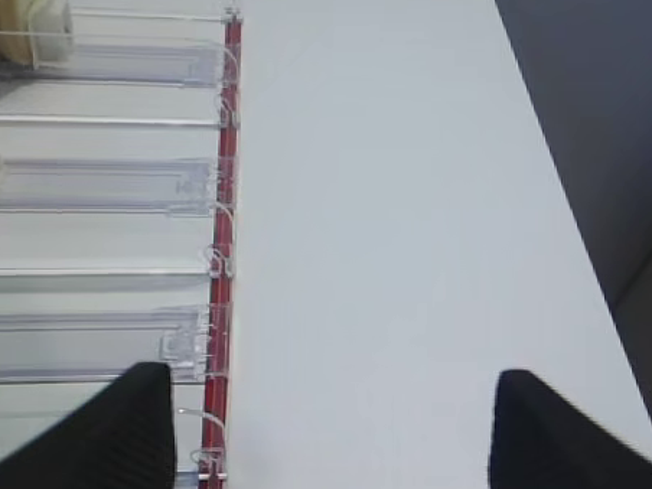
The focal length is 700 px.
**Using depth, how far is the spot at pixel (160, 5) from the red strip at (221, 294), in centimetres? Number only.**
26.2

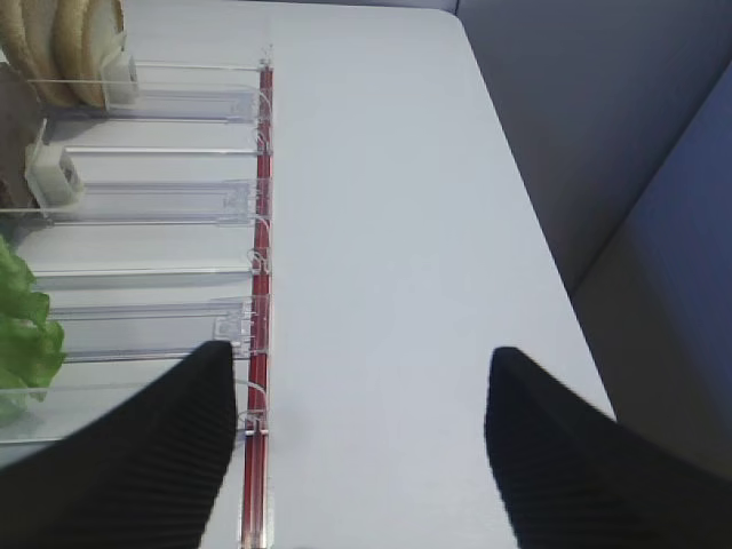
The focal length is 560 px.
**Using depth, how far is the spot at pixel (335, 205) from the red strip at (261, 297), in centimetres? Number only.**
9.5

